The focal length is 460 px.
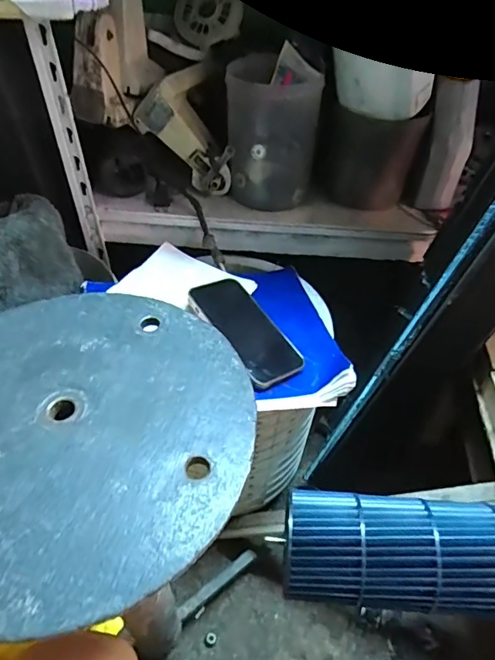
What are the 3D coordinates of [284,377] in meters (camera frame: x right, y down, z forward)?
(0.043, 0.055, 0.535)

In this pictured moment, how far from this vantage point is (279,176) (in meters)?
0.668

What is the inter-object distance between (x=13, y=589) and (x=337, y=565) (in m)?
0.245

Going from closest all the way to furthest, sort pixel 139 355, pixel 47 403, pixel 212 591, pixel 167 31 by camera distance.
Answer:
pixel 47 403 → pixel 139 355 → pixel 212 591 → pixel 167 31

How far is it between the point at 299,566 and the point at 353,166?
0.554 meters

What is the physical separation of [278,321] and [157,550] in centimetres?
40.1

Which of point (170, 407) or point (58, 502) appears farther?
point (170, 407)

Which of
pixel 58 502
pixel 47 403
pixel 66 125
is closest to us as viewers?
pixel 58 502

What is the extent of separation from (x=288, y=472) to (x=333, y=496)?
1.232 ft

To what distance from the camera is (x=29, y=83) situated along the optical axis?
1.816ft

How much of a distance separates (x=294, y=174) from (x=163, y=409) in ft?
1.616

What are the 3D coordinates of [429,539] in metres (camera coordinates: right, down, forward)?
(0.144, 0.166, 0.368)

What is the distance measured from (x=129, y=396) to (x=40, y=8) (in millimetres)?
421

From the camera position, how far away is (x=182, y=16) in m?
0.790

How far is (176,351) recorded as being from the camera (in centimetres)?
30.7

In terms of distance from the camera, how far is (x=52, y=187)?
657 mm

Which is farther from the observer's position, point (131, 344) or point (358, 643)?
point (358, 643)

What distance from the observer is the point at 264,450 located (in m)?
0.612

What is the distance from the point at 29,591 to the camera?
0.669ft

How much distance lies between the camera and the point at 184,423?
0.269 metres

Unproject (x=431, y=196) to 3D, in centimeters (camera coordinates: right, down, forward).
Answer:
(27.1, -19.7, 68.4)

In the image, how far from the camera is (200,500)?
236mm

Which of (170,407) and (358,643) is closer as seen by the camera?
(170,407)
